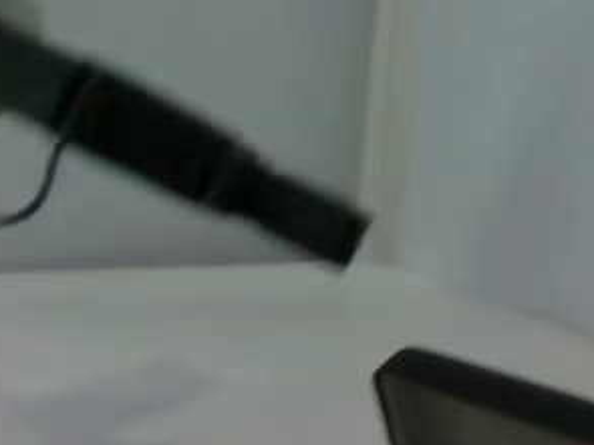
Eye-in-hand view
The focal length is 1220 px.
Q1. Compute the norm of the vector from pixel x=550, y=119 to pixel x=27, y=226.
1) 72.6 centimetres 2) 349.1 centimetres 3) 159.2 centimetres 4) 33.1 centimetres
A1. 4) 33.1 centimetres

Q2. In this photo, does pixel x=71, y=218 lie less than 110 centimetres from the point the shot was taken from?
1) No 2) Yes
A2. 2) Yes

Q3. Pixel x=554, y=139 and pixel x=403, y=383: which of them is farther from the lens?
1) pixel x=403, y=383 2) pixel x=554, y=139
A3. 2) pixel x=554, y=139

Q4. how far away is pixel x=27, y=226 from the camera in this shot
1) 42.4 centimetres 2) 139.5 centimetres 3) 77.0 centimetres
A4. 3) 77.0 centimetres

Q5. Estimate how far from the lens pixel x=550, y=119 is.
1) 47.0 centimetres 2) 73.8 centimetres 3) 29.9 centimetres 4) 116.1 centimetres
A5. 2) 73.8 centimetres

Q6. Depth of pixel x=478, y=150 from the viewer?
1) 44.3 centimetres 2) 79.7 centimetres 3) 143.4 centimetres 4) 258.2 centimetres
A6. 2) 79.7 centimetres

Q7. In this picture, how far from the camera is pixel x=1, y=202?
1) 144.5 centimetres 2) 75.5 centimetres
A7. 2) 75.5 centimetres

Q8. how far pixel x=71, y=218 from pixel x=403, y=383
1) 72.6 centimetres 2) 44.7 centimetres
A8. 2) 44.7 centimetres

